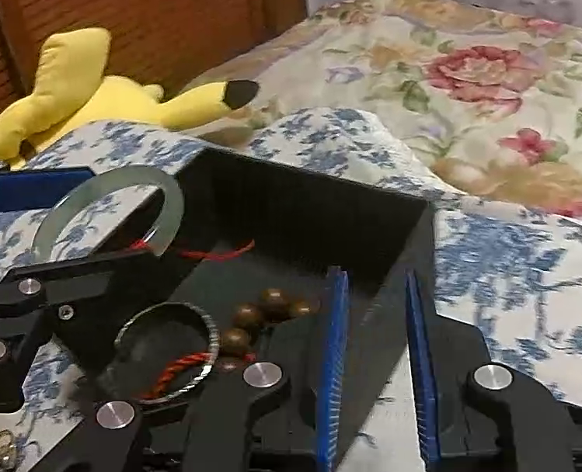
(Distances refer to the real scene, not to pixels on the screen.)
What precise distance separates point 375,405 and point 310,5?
234.7cm

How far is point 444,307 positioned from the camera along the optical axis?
21.4 cm

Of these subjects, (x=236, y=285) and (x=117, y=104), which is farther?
(x=117, y=104)

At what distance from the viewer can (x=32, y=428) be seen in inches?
8.25

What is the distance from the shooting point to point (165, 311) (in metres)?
0.237

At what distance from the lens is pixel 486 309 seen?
0.205 m

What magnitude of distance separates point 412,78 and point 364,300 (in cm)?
84.7

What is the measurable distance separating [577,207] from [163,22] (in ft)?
3.171

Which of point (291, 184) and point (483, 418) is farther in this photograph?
point (291, 184)

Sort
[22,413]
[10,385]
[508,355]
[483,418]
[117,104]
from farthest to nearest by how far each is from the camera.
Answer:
1. [117,104]
2. [22,413]
3. [508,355]
4. [10,385]
5. [483,418]

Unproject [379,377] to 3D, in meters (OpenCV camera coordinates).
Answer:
(0.032, 0.055, 0.178)

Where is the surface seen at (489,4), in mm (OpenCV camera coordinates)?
(823, -978, 1733)

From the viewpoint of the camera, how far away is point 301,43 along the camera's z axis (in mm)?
1129

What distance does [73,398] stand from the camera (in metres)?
0.220

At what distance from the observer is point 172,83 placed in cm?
112.2

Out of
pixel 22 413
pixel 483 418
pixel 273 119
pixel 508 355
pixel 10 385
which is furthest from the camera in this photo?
pixel 273 119

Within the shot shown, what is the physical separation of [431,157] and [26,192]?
2.116ft

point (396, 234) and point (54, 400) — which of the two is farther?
point (54, 400)

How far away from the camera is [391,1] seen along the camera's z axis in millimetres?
1218

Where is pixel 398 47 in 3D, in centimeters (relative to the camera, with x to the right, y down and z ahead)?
(25.4, -45.7, 108.1)

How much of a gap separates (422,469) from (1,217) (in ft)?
1.216

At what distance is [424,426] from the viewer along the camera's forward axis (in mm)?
73

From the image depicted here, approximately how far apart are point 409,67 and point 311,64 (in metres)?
0.221
